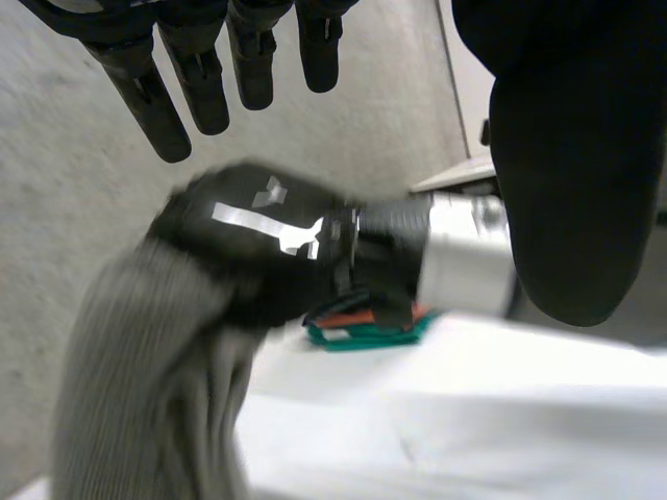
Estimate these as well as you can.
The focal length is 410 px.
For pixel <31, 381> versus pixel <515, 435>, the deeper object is pixel <31, 381>.
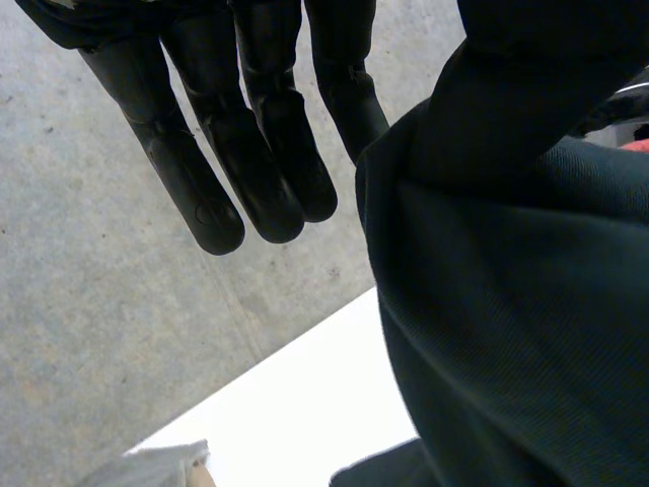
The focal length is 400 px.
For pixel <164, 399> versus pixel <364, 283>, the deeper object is pixel <364, 283>.
